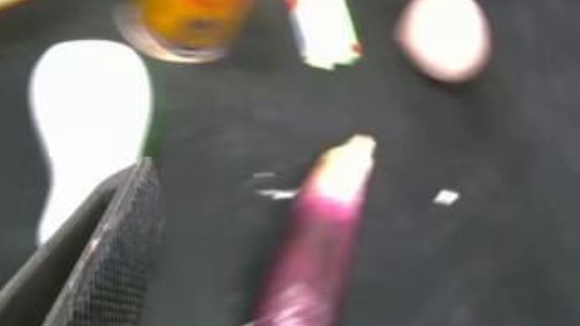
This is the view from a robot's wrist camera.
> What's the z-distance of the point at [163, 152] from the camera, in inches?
13.4 in
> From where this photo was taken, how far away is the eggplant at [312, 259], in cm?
30.8 cm
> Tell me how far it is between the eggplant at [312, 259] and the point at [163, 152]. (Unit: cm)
10.6 cm
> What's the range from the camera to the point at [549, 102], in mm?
521 mm
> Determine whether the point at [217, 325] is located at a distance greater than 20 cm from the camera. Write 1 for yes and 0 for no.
1
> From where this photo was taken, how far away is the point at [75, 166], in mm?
300 mm
